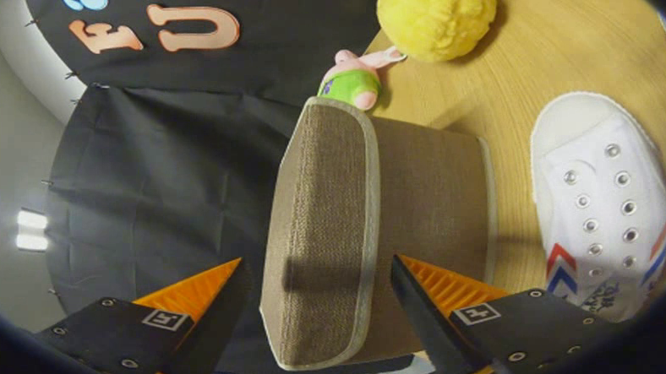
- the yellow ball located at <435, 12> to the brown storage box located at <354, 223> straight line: 0.226m
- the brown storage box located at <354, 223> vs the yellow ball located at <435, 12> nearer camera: the brown storage box
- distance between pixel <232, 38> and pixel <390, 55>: 0.577m
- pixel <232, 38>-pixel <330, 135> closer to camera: pixel <330, 135>
